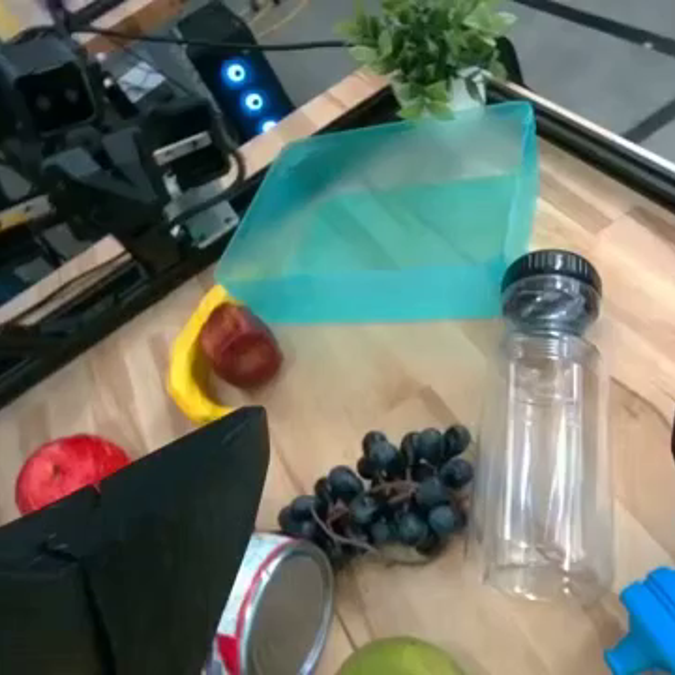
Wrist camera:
Vertically, in the tool's frame, how far is it from the tool tip's line to the bottle at column 540, row 505?
(1) 127 mm up
(2) 127 mm down

(2) 127 mm down

Give me the fingertip distance to the black lid.
(1) 637 mm
(2) 296 mm

(2) 296 mm

70 mm forward along the gripper axis — would that still leave it short of the bottle at column 540, row 505?
(1) No
(2) Yes

(2) Yes

